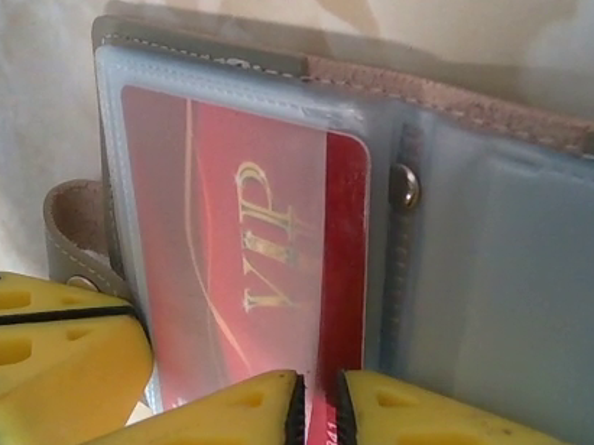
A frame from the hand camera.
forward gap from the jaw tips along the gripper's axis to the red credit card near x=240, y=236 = 0.015m
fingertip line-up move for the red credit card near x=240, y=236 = 0.014m to the left, 0.022m up
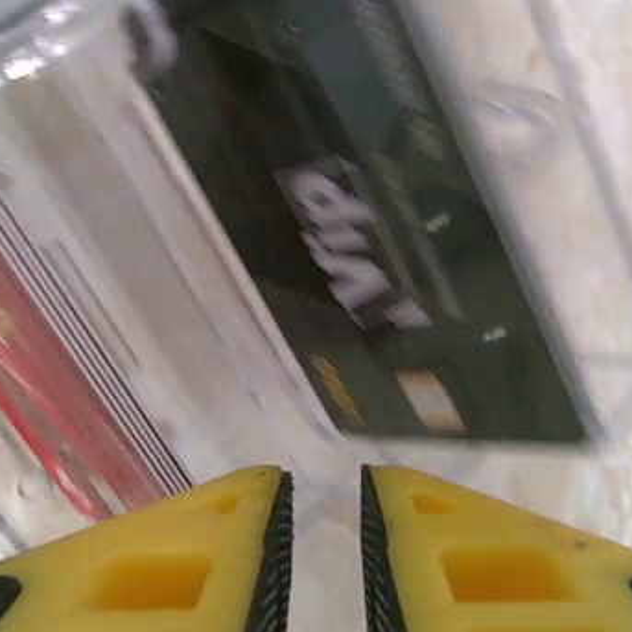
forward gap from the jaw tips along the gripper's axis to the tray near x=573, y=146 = 0.188m
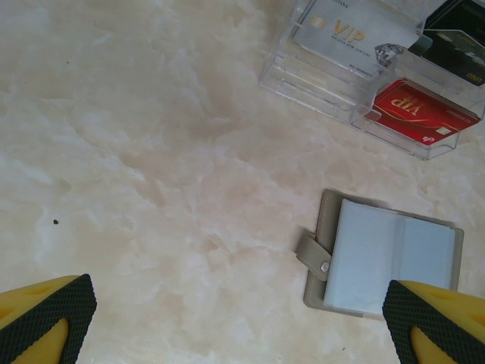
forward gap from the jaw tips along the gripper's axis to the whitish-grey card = 0.200m
